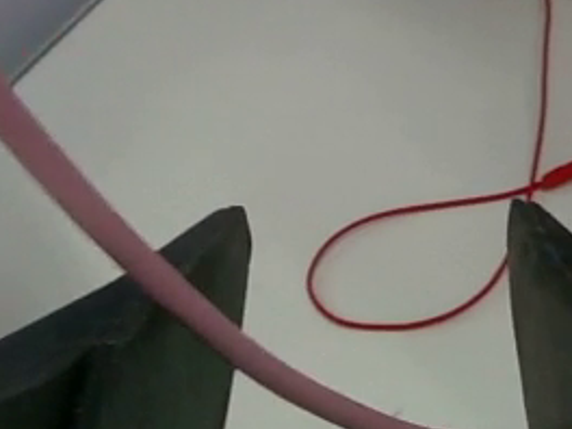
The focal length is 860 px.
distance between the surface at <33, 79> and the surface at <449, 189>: 37.4 cm
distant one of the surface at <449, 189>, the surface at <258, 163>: the surface at <258, 163>
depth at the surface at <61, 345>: 9.2 cm
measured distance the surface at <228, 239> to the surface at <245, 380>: 31.8 cm
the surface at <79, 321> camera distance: 10.0 cm
